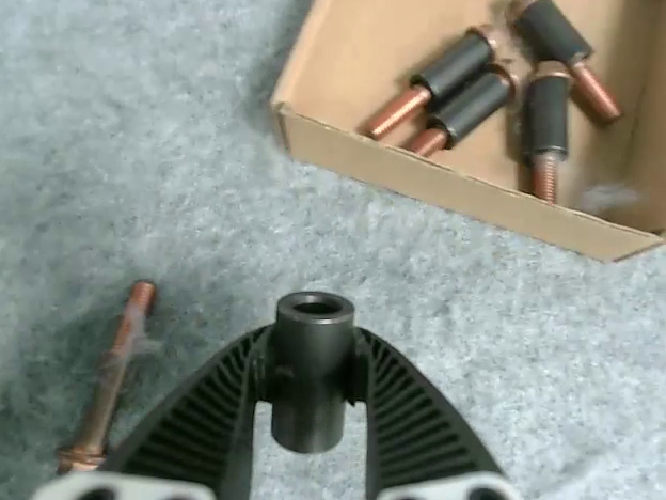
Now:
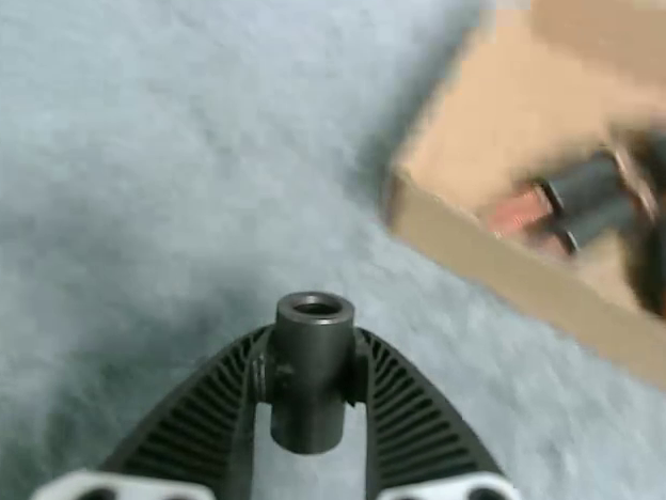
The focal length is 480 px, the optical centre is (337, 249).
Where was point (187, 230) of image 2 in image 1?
[106, 191]
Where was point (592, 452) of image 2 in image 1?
[480, 304]
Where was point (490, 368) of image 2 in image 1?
[390, 254]
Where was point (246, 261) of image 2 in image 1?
[164, 208]
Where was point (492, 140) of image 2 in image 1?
[373, 40]
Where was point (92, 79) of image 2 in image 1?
out of view
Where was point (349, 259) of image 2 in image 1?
[256, 186]
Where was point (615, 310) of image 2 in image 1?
[474, 185]
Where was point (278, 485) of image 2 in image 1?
hidden
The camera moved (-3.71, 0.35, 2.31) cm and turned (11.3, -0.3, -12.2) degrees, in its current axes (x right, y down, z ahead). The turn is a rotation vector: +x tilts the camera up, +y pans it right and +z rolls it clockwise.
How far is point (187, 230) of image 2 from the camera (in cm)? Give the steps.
In image 1: (106, 191)
Lens distortion: small
With the camera's turn undone = (106, 191) rotated by (-11.3, 0.3, 12.2) degrees = (119, 239)
Parallax in x = 119 − 187 = -68 px
Pixels from centre = 119 − 337 = -218 px
Depth = (focal length × move right − pixels from centre × move ahead) ÷ parallax = (480 × (-3.71) − (-218) × 2.31) ÷ (-68) = (-1780.8 − (-503.58)) ÷ (-68) = -1277.22 ÷ (-68) = 18.8 cm
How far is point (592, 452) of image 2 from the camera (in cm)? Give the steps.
In image 1: (480, 304)
Lens distortion: small
With the camera's turn undone = (480, 304) rotated by (-11.3, 0.3, 12.2) degrees = (464, 434)
Parallax in x = 464 − 592 = -128 px
Pixels from centre = 464 − 337 = 127 px
Depth = (focal length × move right − pixels from centre × move ahead) ÷ parallax = (480 × (-3.71) − 127 × 2.31) ÷ (-128) = (-1780.8 − 293.37) ÷ (-128) = -2074.17 ÷ (-128) = 16.2 cm
